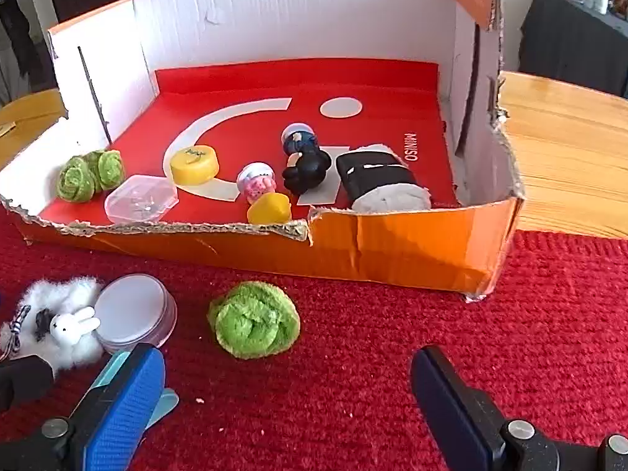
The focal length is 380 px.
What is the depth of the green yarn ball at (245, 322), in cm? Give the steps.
Real size ≈ 2.9 cm
Edges: (214, 335), (294, 304)
Size in the image = √((294 - 214)² + (335 - 304)²) = 86 px
Depth = focal length × real size / size in the image = 380 × 2.9 / 86 = 12.8 cm
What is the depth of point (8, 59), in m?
1.710
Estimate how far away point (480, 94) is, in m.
0.178
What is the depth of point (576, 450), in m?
0.057
